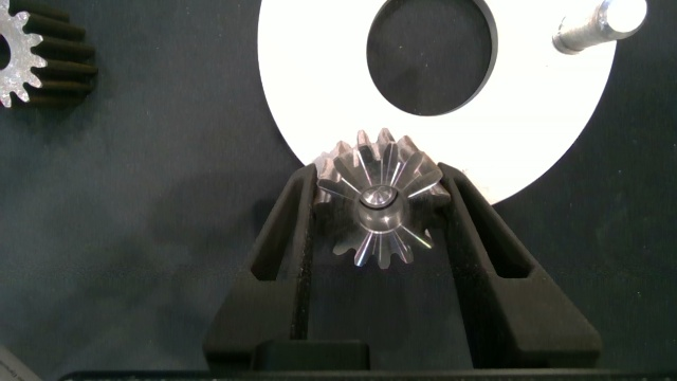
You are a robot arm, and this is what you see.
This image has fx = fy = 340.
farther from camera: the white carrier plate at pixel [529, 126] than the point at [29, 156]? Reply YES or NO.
NO
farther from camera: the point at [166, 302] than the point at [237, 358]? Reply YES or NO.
YES
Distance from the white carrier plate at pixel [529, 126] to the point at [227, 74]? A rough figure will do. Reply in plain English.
About 13 centimetres.
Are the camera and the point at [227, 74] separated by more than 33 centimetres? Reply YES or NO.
NO
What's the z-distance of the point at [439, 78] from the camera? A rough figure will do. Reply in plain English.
Roughly 14 centimetres from the viewpoint.
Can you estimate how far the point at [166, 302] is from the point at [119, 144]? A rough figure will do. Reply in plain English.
It comes to 8 centimetres.
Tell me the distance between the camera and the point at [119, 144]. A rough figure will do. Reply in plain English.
Approximately 16 centimetres.
